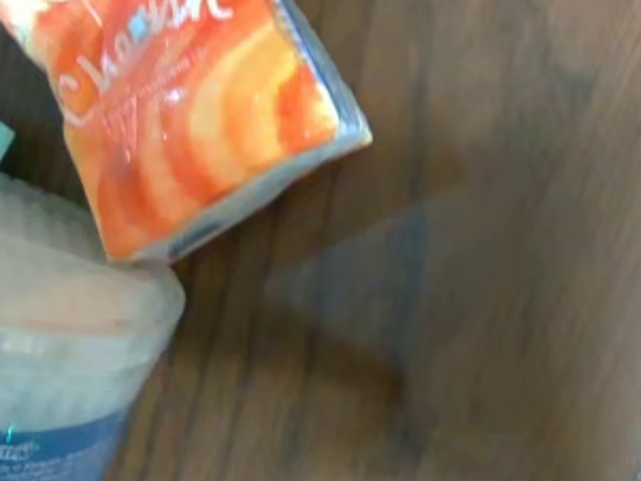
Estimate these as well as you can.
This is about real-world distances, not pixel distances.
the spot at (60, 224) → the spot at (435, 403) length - 88 mm
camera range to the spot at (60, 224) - 149 mm
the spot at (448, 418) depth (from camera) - 136 mm
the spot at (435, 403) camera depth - 137 mm
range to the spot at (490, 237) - 134 mm
